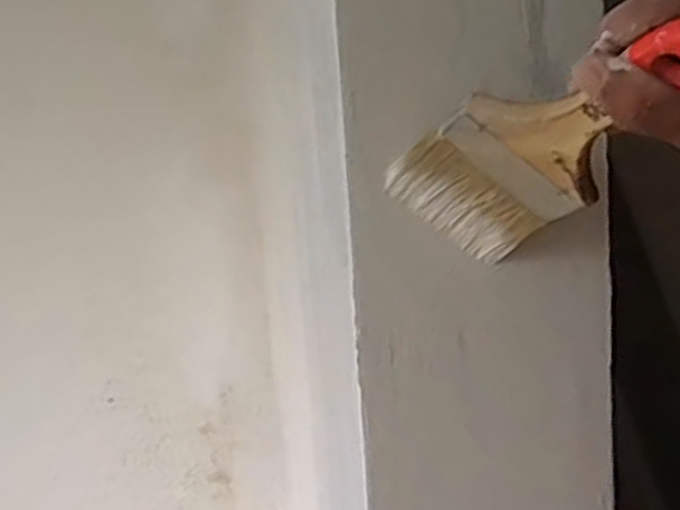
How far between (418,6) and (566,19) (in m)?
0.08

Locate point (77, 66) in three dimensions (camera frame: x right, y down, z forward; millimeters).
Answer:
(-449, -324, 1304)

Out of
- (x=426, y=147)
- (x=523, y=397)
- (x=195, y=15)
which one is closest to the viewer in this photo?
(x=426, y=147)

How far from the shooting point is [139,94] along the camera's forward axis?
131.1 centimetres

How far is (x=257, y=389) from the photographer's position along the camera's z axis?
1355mm

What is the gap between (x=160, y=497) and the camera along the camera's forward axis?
136.6 centimetres

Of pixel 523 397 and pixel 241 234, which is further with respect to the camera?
pixel 241 234

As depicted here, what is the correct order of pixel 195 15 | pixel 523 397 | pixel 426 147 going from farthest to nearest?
pixel 195 15, pixel 523 397, pixel 426 147

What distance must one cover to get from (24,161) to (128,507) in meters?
0.64

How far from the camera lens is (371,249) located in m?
0.44

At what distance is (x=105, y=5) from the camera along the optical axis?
128.8 cm

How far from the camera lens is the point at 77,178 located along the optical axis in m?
1.36

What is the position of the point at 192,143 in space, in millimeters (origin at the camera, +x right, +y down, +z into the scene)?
(-252, -191, 1324)

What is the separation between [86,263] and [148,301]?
13.3cm

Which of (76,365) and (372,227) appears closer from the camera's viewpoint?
(372,227)

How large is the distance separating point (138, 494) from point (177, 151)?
60.9 centimetres

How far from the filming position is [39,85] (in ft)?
4.30

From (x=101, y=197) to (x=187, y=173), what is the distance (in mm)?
168

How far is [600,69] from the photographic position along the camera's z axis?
0.29 m

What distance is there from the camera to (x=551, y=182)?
37.9 centimetres

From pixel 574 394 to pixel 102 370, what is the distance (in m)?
1.04

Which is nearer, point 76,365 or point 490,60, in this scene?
point 490,60

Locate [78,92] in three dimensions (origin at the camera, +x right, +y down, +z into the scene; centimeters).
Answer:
(-45.1, -28.2, 131.7)
